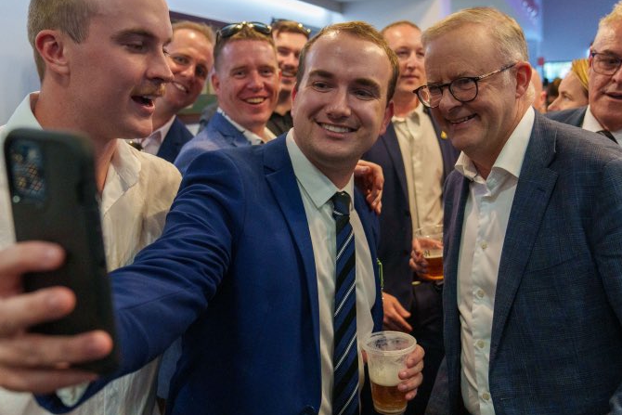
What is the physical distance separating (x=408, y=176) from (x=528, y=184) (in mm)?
1596

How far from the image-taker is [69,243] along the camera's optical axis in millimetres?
618

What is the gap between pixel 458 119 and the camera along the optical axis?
59.2 inches

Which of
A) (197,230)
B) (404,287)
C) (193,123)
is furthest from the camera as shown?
(193,123)

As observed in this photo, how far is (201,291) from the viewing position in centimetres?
118

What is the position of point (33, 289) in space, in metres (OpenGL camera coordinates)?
(-0.31, -0.09, -0.65)

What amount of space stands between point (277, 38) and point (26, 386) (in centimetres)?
320

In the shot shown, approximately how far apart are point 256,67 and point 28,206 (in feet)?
7.38

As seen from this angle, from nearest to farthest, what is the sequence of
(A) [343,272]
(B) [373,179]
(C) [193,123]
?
(A) [343,272] < (B) [373,179] < (C) [193,123]

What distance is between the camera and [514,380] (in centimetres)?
140

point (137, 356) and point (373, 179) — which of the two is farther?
point (373, 179)

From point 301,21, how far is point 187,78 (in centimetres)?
379

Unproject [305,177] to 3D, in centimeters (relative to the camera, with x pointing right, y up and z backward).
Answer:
(-1, 8, -156)

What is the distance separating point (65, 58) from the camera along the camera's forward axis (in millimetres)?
1273

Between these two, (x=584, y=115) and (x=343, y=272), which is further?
(x=584, y=115)

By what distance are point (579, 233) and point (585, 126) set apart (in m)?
1.29

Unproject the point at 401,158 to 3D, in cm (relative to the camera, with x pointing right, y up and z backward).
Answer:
(46, 25, -287)

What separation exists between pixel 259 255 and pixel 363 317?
1.57ft

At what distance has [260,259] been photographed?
1386mm

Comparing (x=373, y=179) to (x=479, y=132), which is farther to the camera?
(x=373, y=179)

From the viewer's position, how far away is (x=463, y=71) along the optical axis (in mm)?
1455

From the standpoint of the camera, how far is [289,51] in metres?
3.57

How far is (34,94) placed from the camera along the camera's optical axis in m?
1.37
